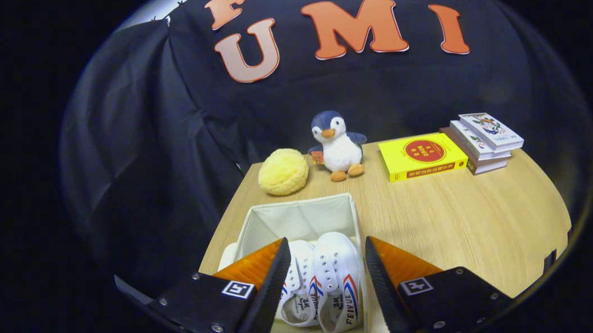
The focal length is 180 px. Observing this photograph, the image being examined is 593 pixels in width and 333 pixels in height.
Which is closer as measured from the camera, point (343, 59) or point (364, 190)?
point (364, 190)

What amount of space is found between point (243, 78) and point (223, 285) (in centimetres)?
83.6

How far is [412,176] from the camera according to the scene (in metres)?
0.436

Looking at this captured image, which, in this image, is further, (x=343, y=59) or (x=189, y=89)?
(x=189, y=89)

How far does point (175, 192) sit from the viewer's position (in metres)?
0.768

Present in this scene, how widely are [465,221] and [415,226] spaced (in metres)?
0.126

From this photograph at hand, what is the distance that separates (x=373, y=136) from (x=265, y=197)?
527 mm

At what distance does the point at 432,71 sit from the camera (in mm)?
474

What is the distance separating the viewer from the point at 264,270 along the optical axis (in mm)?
97

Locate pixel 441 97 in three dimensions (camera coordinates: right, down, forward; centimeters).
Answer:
(57.5, -33.0, 52.8)

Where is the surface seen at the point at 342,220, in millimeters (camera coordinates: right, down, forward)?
(79, 111, 309)

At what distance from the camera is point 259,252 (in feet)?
0.400

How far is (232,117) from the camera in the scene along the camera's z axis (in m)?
0.856

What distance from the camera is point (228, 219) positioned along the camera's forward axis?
1.791 feet

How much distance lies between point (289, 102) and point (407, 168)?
55.1 centimetres

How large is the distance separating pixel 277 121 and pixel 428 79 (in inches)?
26.83

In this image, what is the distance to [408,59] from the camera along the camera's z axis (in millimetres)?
482

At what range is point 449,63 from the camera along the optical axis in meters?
0.418

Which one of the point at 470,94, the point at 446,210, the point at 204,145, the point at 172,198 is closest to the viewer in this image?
the point at 446,210

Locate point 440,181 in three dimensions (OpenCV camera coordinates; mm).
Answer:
(384, 48, 389)

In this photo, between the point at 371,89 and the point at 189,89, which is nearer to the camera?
the point at 371,89

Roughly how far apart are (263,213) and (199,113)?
2.572 feet

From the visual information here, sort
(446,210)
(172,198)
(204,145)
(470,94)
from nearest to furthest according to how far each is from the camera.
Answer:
(446,210) < (470,94) < (172,198) < (204,145)
